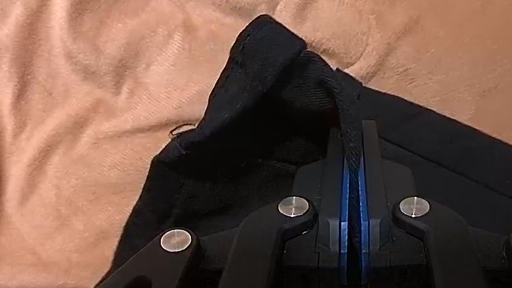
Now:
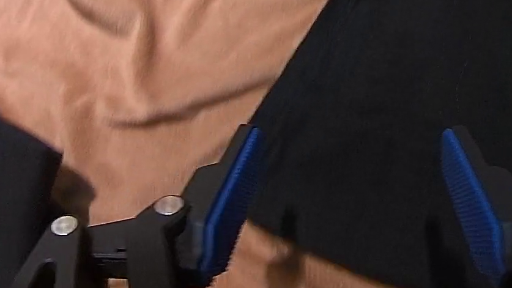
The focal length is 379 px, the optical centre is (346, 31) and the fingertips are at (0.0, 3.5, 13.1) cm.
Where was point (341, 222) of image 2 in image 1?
out of view
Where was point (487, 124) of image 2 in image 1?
out of view
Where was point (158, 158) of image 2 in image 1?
out of view
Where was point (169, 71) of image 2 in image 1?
[7, 236]
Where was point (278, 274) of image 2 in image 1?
out of view
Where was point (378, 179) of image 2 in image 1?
out of view
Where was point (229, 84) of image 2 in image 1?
[51, 277]
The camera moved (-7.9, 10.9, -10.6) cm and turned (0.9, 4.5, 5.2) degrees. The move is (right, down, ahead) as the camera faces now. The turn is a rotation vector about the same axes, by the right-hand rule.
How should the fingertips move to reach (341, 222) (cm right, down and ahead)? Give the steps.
Match in image 1: out of view, so can't triangulate
Depth by eye ≈ 15.6 cm
Right of the camera ≈ -0.2 cm
Down from the camera ≈ 8.7 cm
From the fingertips = (right, down, depth) - fingertips = (-0.2, 8.7, 15.6) - (0.0, 3.5, 13.1) = (-0.2, 5.2, 2.5) cm
Between the fingers? no
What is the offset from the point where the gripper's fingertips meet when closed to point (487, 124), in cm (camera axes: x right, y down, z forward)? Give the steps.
Match in image 1: out of view, so can't triangulate
Depth by eye ≈ 19.0 cm
Right of the camera ≈ 7.6 cm
Down from the camera ≈ 5.0 cm
From the fingertips = (right, down, depth) - fingertips = (7.6, 5.0, 19.0) - (0.0, 3.5, 13.1) = (7.6, 1.5, 5.9) cm
Between the fingers? no
